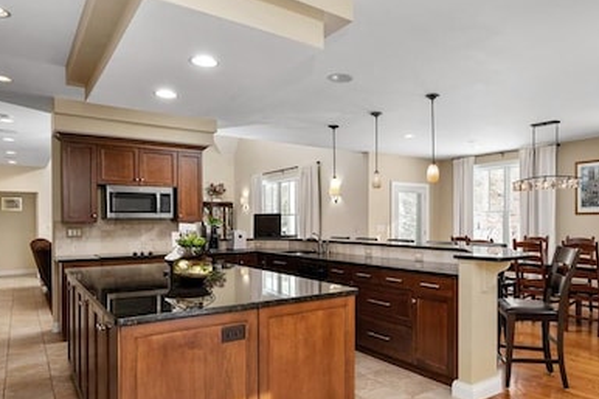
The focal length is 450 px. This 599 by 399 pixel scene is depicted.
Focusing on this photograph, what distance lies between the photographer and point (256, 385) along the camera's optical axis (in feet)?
7.15

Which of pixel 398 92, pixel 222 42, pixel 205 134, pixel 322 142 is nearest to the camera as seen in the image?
pixel 222 42

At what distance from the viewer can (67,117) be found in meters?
5.32

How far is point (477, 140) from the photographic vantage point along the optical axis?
22.4 feet

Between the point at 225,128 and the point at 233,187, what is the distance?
5077mm

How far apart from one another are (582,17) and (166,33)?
2.54 meters

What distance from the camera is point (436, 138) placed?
270 inches

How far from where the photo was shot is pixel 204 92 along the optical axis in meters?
3.82

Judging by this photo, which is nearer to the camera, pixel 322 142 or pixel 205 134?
pixel 205 134

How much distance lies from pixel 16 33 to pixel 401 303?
3427 mm

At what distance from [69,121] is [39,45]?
1704mm

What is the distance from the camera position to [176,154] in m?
6.03

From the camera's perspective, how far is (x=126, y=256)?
5.52 metres

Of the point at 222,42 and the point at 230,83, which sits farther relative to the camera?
the point at 230,83

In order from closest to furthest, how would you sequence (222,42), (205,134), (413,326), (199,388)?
(199,388)
(222,42)
(413,326)
(205,134)

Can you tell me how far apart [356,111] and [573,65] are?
2392 mm

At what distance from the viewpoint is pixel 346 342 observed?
248 cm

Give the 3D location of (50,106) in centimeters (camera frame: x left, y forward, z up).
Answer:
(277, 563, 104)

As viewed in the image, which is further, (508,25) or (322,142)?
(322,142)

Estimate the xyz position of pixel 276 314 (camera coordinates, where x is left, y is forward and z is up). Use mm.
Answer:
(101, 2263, -579)

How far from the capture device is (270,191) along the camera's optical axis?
1025 cm

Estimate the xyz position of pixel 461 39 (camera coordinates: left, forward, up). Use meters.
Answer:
(-1.18, 3.16, 1.15)

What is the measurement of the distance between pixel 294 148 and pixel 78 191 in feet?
15.5
